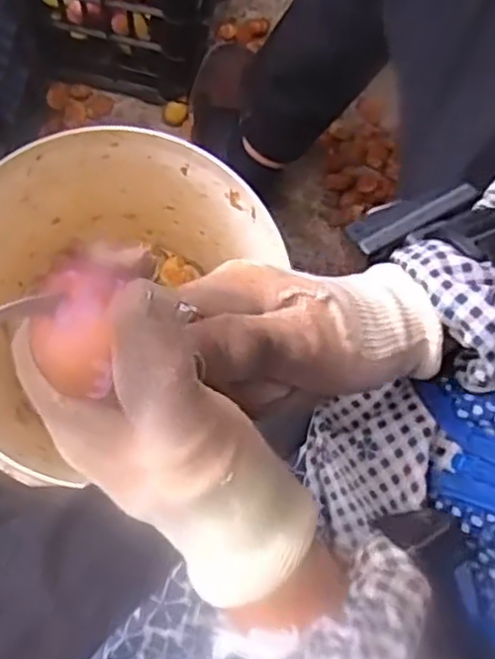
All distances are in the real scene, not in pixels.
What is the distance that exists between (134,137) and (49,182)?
0.297 ft

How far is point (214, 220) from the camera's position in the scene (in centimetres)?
58.1

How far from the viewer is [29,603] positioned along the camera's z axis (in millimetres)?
388

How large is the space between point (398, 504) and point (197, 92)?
0.54 metres

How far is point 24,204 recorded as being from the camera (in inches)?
20.88

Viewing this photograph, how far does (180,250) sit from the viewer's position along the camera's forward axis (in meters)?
0.71

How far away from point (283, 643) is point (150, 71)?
63.7 centimetres

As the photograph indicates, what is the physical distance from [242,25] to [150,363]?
708 millimetres

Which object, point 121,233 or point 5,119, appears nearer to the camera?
point 5,119

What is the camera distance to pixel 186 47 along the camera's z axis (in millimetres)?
692

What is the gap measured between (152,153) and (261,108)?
0.449ft

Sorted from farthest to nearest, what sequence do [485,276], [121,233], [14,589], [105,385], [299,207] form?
[299,207] > [121,233] > [14,589] > [485,276] > [105,385]

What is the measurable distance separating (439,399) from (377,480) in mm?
48

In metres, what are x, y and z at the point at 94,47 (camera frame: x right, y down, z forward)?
(-0.173, -0.321, 0.716)

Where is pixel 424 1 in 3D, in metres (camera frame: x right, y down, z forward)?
(0.118, -0.223, 0.452)

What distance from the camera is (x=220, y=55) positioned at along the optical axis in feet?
2.42

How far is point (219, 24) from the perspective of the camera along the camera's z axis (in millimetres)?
808

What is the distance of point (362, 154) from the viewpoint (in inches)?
31.63

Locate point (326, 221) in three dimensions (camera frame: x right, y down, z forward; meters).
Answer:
(0.086, -0.126, 0.772)

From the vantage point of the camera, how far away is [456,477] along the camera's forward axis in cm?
32.0

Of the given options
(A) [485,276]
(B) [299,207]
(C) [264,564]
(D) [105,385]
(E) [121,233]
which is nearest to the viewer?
(D) [105,385]

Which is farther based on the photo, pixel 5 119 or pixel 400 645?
pixel 5 119
